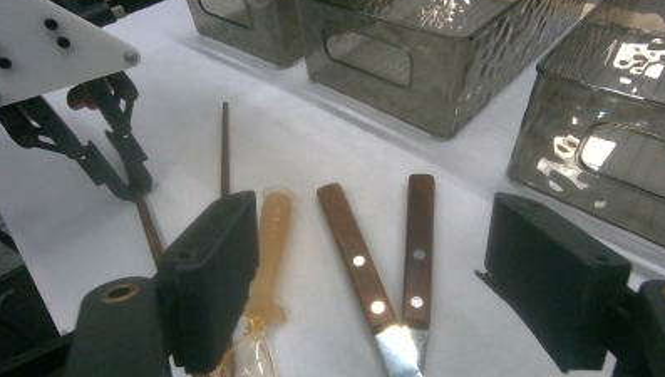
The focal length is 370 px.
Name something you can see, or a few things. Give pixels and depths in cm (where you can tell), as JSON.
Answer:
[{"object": "spoon", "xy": [265, 257]}, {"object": "knives", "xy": [360, 262], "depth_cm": 19.2}]

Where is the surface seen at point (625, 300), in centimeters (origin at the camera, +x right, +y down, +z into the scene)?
(5.4, 2.1, 6.5)

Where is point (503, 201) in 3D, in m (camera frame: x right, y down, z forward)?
(0.043, 0.003, 0.090)

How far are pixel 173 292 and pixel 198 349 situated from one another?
0.013m

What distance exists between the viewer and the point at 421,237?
199 mm

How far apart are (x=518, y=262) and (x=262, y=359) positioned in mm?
133

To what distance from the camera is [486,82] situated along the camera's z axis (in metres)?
0.260

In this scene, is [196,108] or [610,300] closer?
[610,300]

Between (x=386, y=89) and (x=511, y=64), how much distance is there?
102 millimetres

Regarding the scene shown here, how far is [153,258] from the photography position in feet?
0.712

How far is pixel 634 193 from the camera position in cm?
18.1

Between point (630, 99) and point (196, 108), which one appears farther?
point (196, 108)

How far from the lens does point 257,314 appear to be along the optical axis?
0.604ft

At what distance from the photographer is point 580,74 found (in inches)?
10.84

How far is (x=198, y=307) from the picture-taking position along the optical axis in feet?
0.218

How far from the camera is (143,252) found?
22.3 centimetres

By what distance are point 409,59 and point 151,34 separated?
349 mm

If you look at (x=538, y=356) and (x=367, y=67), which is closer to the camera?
(x=538, y=356)
